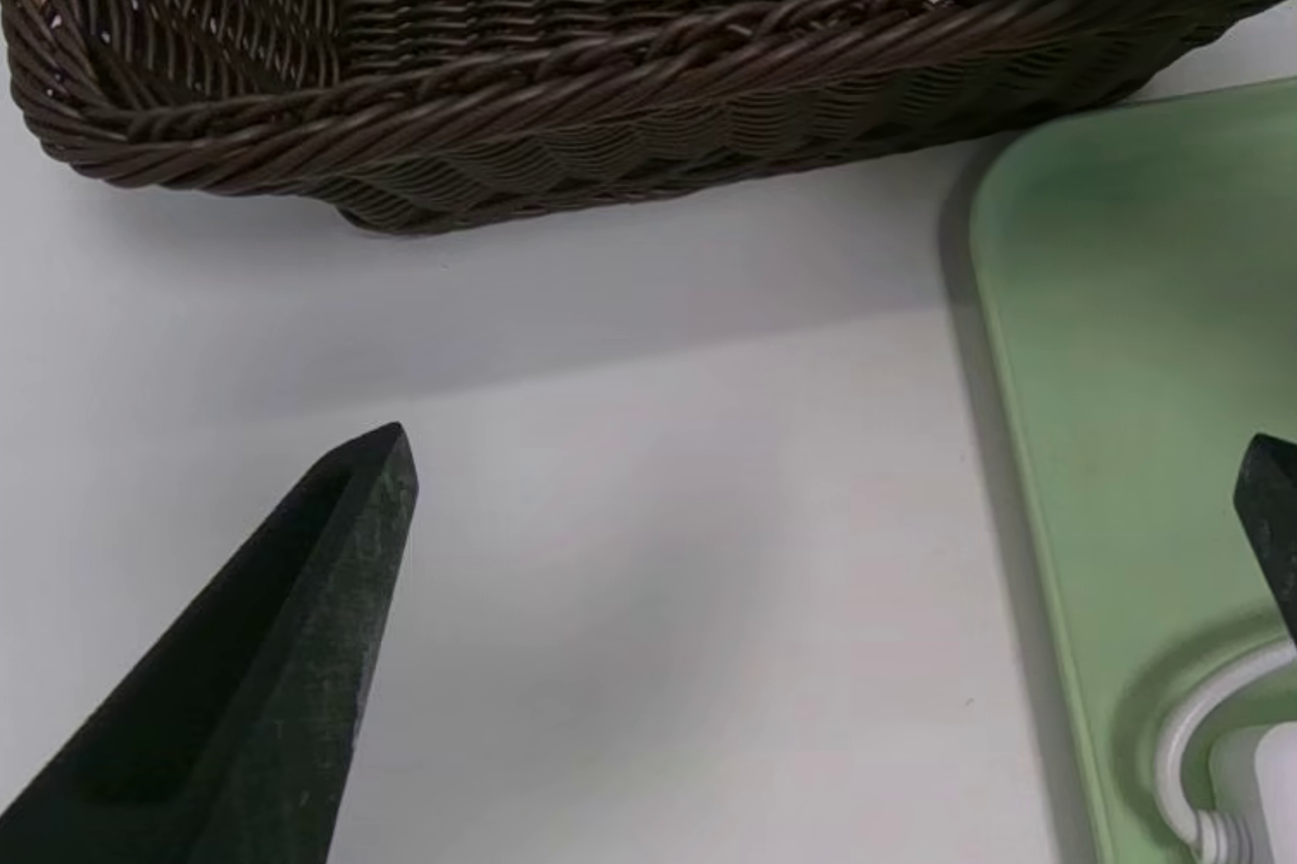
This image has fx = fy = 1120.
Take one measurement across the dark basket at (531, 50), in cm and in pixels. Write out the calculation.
Real size ≈ 26.7 cm
Endpoints: (7, 50), (1190, 50)
Size in pixels = 1190 − 7 = 1183 px
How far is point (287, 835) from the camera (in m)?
0.086
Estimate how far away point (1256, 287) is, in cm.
29.0
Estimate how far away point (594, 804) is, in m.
0.273
